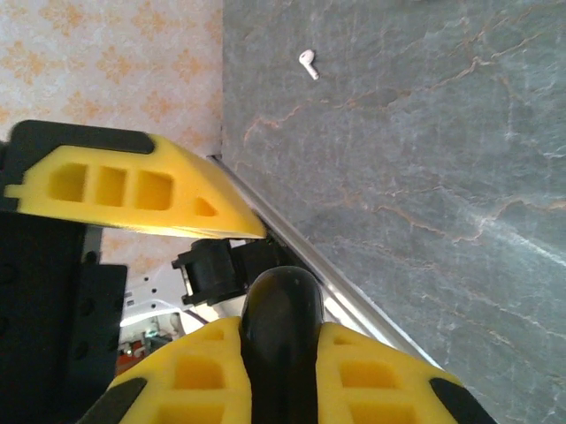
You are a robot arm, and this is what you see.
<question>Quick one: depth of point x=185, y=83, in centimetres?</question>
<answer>~65.0 centimetres.</answer>
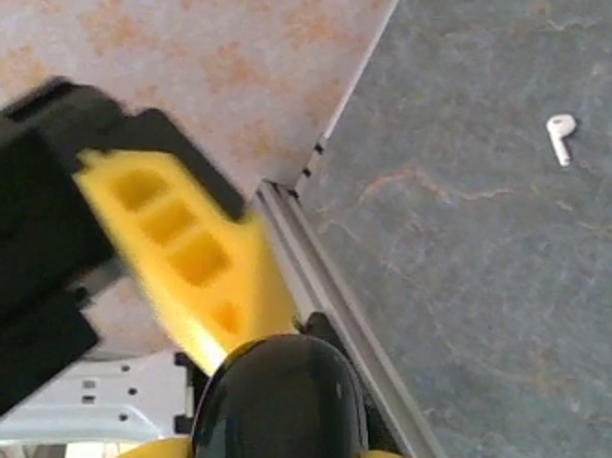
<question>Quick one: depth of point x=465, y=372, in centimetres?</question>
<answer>~49.5 centimetres.</answer>
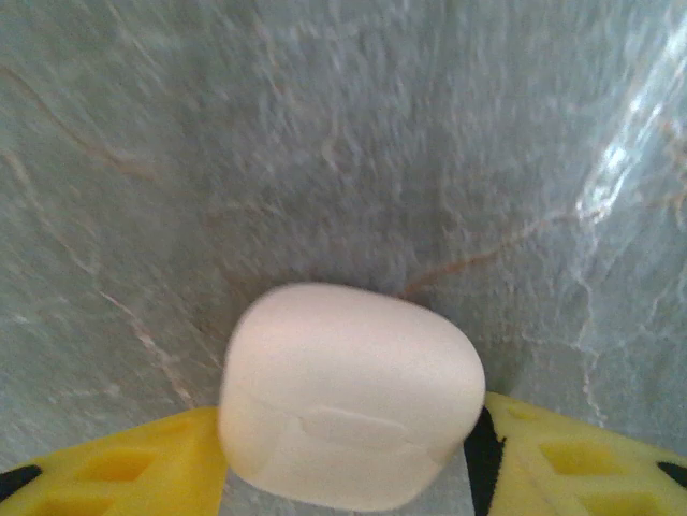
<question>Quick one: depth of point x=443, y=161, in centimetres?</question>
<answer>~6.8 centimetres.</answer>
